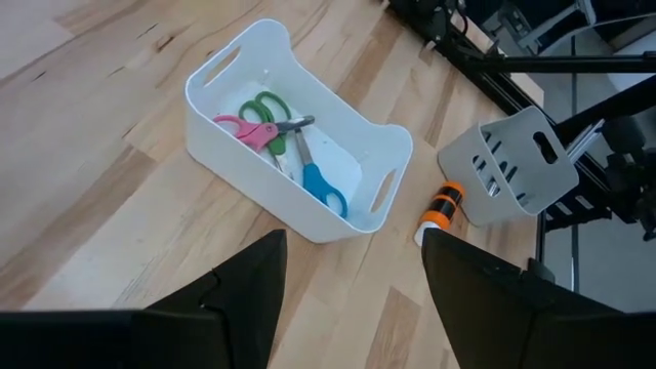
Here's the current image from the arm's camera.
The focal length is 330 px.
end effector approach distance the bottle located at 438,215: 0.269 meters
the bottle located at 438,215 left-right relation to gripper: Right
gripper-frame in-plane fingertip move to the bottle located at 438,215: Right: 0.119 meters and down: 0.113 meters
